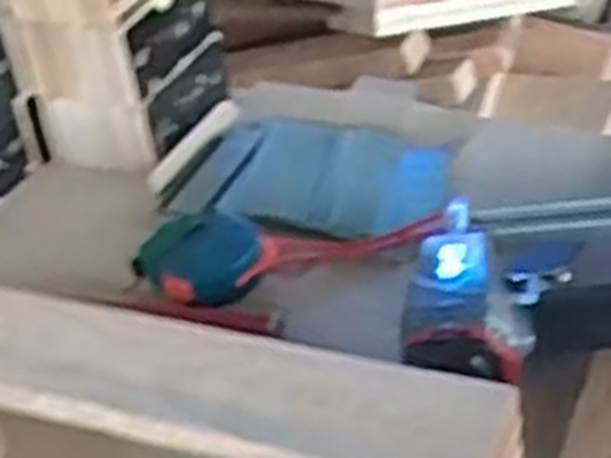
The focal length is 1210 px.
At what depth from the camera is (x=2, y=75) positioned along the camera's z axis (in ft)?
2.878

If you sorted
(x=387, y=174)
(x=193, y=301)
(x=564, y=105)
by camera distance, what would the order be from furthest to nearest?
(x=564, y=105) → (x=387, y=174) → (x=193, y=301)

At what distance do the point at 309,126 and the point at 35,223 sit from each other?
0.681 ft

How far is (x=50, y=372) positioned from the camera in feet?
1.747

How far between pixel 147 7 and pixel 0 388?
1.269 feet

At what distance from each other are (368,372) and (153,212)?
0.373m

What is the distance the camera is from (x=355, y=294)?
0.750 metres

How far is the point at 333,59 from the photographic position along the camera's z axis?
134.0 cm

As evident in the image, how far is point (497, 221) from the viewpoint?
0.737 meters

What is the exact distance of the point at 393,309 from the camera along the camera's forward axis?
0.728 meters

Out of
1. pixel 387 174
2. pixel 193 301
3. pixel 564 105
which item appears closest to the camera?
pixel 193 301

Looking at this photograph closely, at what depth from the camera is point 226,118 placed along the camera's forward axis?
0.930 metres

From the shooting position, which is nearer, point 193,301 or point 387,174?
point 193,301

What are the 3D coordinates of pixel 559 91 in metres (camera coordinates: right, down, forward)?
(0.288, -0.157, 1.350)

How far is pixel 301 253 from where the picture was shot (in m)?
0.769

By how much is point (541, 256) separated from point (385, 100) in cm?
22.2

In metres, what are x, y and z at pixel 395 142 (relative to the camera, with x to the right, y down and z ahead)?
(0.066, -0.063, 0.874)

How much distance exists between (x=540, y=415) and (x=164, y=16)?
1.264 ft

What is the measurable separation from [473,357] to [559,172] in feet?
0.853

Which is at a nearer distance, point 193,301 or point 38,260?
point 193,301

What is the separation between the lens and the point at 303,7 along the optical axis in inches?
57.22

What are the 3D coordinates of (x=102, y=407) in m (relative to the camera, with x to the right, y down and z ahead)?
(-0.084, 0.075, 0.515)
